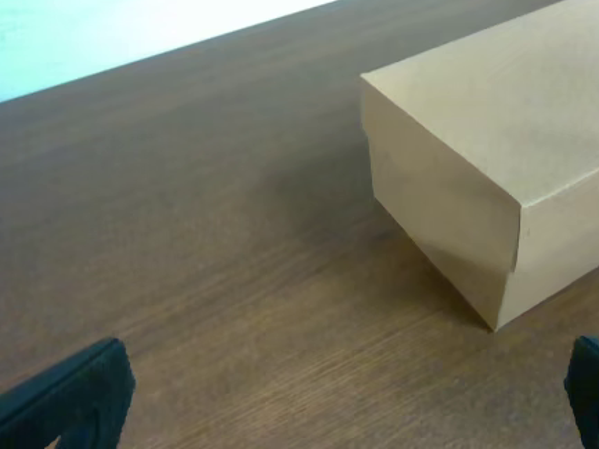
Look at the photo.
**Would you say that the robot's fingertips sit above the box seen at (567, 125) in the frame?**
No.

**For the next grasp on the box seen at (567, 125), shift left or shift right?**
To line up with the box seen at (567, 125), the gripper must shift right.

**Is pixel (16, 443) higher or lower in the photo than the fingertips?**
Pixel (16, 443) is lower in the photo.

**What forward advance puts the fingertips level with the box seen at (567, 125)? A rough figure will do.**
The approach-axis offset between the TCP and the box seen at (567, 125) is 14 cm.

